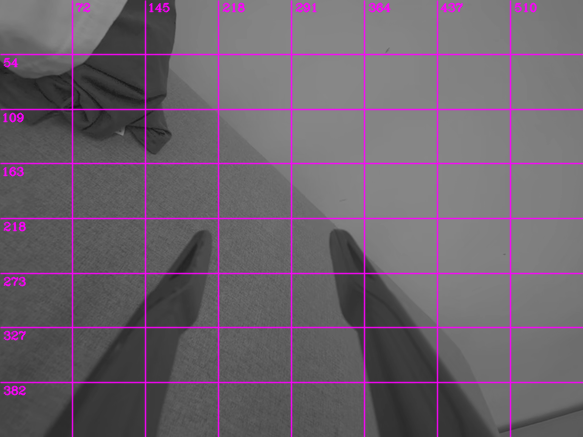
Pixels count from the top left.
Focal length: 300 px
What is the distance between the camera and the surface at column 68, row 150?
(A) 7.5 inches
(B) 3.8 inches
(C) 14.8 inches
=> (A) 7.5 inches
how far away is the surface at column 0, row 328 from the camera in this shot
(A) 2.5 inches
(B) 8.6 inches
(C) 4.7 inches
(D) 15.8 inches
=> (C) 4.7 inches
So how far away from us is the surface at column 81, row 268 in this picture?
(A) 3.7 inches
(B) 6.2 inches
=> (B) 6.2 inches
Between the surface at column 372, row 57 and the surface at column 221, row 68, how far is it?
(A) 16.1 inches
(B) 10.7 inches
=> (B) 10.7 inches
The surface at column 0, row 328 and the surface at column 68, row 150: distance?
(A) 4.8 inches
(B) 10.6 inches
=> (A) 4.8 inches
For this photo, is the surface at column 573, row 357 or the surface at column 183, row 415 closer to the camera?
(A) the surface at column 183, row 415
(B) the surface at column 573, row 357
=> (A) the surface at column 183, row 415
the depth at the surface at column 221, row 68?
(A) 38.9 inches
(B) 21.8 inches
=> (B) 21.8 inches
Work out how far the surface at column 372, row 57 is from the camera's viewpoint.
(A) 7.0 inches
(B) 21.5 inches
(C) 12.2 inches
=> (B) 21.5 inches
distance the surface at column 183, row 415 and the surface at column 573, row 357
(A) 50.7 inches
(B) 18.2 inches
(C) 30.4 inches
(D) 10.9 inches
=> (A) 50.7 inches
